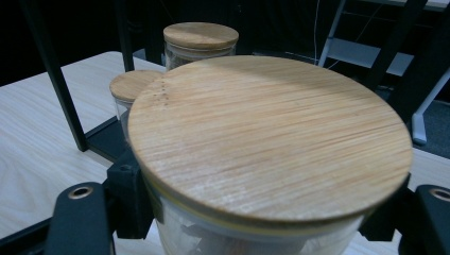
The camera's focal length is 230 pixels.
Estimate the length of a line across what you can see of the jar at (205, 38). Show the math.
Real size ≈ 6.6 cm
Edges: (165, 48), (236, 32)
Size in pixels = √((236 − 165)² + (48 − 32)²) = 73 px
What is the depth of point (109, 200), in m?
0.076
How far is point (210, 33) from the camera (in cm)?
20.4
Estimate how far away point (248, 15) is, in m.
1.784
